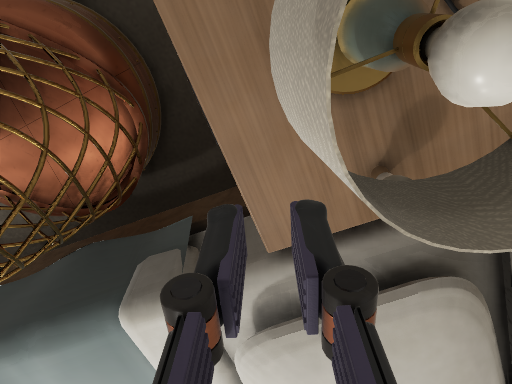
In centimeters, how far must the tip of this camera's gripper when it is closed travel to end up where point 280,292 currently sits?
54.5

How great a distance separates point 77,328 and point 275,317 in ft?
1.24

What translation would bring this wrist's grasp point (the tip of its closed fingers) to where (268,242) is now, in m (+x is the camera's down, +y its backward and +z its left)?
(0.062, -0.470, -0.016)

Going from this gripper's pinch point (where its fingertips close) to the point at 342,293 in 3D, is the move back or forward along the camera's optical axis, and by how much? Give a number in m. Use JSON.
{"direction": "back", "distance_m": 0.040}

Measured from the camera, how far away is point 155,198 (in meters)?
1.20

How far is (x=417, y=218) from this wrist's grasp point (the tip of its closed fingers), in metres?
0.15

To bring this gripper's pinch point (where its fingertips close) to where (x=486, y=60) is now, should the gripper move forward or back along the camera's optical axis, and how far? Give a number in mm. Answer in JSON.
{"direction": "forward", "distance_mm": 50}

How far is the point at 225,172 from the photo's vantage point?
1159 mm

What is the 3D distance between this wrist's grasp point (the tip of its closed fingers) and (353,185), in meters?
0.07

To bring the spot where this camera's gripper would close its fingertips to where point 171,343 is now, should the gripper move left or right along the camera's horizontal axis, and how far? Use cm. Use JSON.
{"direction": "left", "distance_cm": 2.4}

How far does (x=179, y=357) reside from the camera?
82 mm

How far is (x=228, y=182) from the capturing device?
3.857 ft

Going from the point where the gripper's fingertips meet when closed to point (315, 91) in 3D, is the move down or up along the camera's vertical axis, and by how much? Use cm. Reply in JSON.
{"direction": "up", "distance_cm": 7.1}

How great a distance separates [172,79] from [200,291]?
1.01 m

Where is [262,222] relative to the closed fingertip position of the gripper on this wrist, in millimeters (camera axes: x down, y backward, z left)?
(27, -452, -6)

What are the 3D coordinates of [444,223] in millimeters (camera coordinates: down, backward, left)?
(21, -242, -124)

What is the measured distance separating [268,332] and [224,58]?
1.410ft

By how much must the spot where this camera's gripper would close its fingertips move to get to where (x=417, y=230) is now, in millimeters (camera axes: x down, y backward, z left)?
(1, -83, -91)

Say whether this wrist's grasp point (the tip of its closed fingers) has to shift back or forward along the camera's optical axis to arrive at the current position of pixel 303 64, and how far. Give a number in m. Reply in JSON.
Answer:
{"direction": "forward", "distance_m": 0.061}

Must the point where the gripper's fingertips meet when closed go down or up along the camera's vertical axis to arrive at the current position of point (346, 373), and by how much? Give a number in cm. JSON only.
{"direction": "down", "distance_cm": 2.0}
